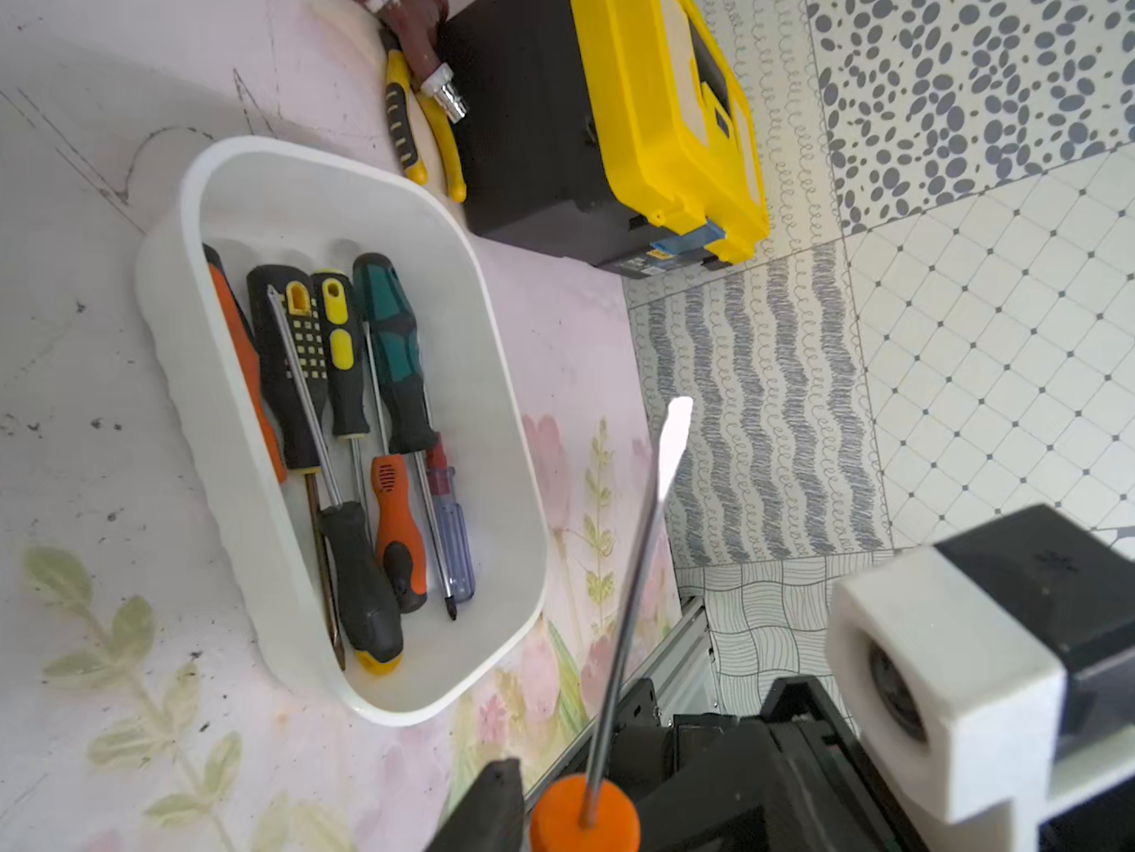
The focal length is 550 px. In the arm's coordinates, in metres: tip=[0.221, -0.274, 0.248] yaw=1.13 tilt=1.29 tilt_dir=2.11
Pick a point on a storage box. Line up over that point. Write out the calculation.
Storage box: pixel (348, 196)
Spot straight below the gripper: (55, 779)
Error right in the picture ≈ 0.004 m
Error up in the picture ≈ 0.246 m
Picture right, in the arm's axes = (cos(yaw), sin(yaw)) = (cos(1.13), sin(1.13)) = (0.427, 0.904)
Picture up, in the arm's axes = (-sin(yaw), cos(yaw)) = (-0.904, 0.427)
Move = error right × picture right + error up × picture up = 0.004 × (0.427, 0.904) + 0.246 × (-0.904, 0.427) = (-0.221, 0.109) m
New position = tip + move = (0.221, -0.274) + (-0.221, 0.109) = (0.000, -0.165) m
Distance to move = √((-0.221)² + 0.109²) = 0.246 m
Lined up already (within 0.02 m)? 0.246 ≥ 0.02, so no
